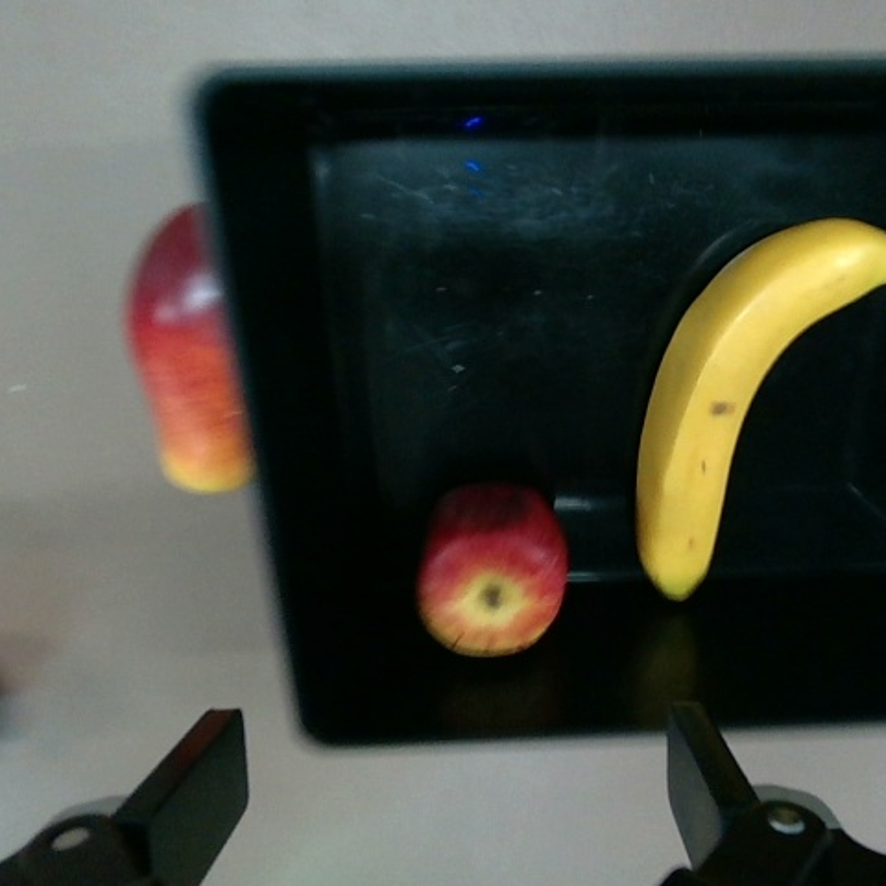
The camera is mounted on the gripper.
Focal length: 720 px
lateral offset of the small red apple located at <493, 558> from the gripper fingers (centimetres)? -> Right: 0.5 centimeters
how much further forward from the gripper tips to the banana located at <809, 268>
Give it in centimetres. -> 12.1 centimeters
How far left or right of the fingertips is the banana (centimetres)? -> Right: 12.7 centimeters
How far must I push the gripper forward so the fingertips line up with the small red apple located at <493, 558> (centimetres)? -> 13.0 centimeters
How much should the hand move up or down, in its own frame, to line up with the banana (centimetres)? -> Up: 12.2 centimeters
